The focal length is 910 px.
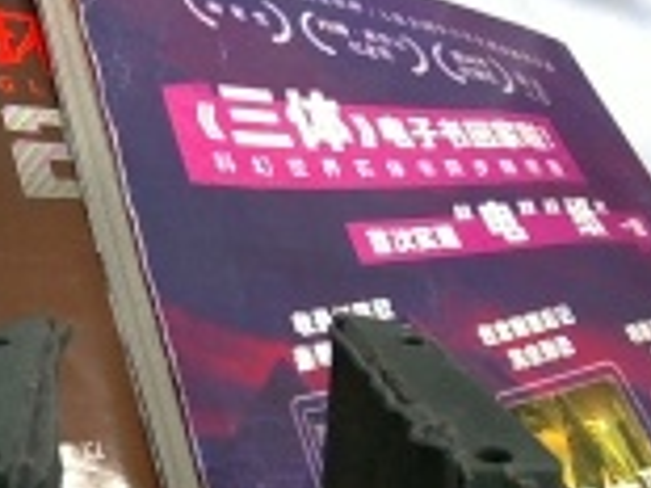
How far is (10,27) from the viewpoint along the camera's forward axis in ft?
0.59

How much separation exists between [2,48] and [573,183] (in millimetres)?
154

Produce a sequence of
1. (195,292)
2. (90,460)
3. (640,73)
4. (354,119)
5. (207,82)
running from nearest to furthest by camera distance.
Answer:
1. (90,460)
2. (195,292)
3. (207,82)
4. (354,119)
5. (640,73)

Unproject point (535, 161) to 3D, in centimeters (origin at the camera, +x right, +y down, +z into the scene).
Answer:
(5.2, -2.0, 25.5)

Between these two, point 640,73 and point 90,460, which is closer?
point 90,460

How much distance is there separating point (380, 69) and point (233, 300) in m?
0.10

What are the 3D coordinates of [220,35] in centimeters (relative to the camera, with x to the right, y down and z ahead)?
(-2.4, -4.6, 20.5)

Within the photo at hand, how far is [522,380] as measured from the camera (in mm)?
198

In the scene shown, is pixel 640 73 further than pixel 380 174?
Yes

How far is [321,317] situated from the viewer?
173 millimetres

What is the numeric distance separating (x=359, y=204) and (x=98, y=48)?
0.06 m

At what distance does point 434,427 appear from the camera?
82 millimetres

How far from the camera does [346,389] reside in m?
0.10

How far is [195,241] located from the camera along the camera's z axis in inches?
6.41

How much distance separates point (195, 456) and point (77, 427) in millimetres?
19

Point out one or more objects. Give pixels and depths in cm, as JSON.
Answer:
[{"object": "purple magazine", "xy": [405, 199], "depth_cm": 21.1}]

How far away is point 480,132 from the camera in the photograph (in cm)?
24.8

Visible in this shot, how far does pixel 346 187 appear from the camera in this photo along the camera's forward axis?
7.90 inches
